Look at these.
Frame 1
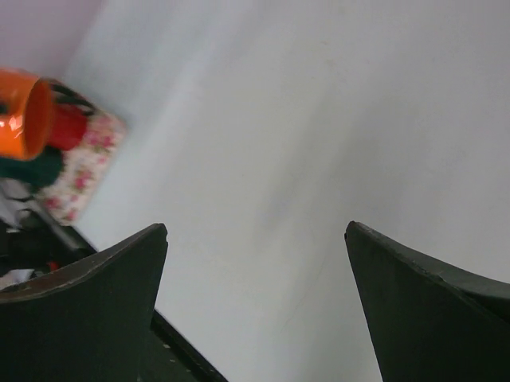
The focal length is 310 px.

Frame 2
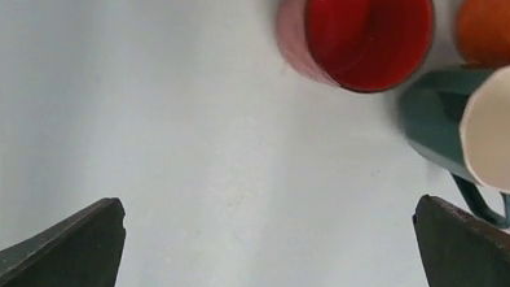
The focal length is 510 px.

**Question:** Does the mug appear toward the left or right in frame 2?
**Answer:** Right.

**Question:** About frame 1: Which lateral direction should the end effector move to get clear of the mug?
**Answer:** Right.

